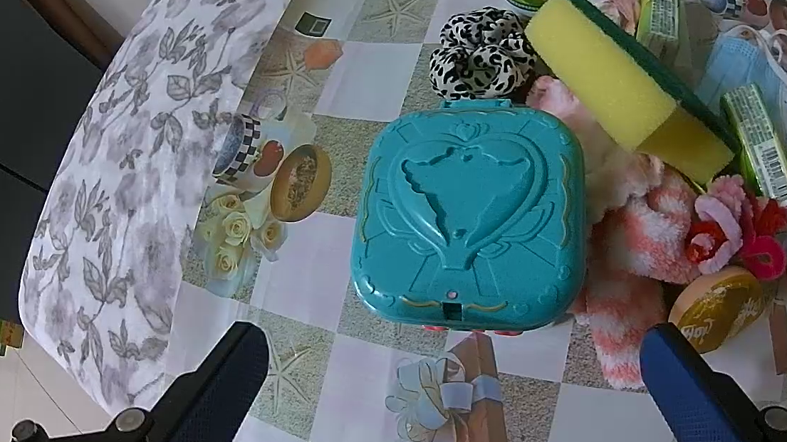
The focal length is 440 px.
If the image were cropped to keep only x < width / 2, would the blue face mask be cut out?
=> Yes
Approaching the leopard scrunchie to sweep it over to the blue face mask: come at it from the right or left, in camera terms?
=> Left
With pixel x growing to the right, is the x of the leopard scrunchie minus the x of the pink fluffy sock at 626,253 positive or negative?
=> Negative
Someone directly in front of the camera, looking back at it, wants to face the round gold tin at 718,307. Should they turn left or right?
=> Left
